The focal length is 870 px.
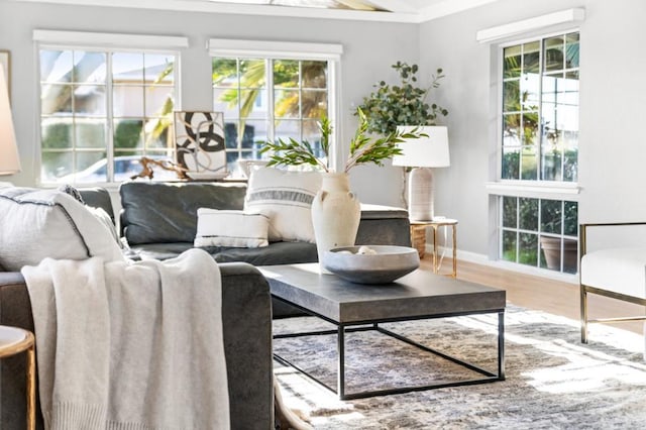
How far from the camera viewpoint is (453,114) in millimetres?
8398

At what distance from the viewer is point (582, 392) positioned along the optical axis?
3.68 m

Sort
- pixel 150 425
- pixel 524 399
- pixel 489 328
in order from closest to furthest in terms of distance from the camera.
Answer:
pixel 150 425 < pixel 524 399 < pixel 489 328

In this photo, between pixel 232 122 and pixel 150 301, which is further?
pixel 232 122

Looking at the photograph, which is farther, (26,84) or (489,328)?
(26,84)

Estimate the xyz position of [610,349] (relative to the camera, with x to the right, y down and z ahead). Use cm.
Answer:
(147, 69, 447)

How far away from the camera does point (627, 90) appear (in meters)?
6.18

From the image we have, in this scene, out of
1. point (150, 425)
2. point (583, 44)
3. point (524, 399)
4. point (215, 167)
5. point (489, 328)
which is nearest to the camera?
point (150, 425)

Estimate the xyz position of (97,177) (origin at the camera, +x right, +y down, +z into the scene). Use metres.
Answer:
(-2.08, -0.35, 8.05)

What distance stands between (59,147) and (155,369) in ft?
18.9

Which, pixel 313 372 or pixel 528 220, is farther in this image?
pixel 528 220

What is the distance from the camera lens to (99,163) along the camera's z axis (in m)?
8.04

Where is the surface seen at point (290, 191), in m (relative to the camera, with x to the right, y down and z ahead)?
(-0.21, -0.15, 5.65)

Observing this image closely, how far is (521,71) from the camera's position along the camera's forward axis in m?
7.54

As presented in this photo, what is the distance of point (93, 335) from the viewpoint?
8.11ft

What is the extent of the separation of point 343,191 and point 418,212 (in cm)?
261

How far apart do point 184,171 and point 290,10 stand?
2041 millimetres

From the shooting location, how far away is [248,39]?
838cm

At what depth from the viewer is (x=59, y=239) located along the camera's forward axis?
265 centimetres

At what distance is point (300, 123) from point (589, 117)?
3.15 m

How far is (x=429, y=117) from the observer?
27.1 feet

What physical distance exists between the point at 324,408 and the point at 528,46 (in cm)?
486

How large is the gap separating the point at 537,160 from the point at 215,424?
5.32m
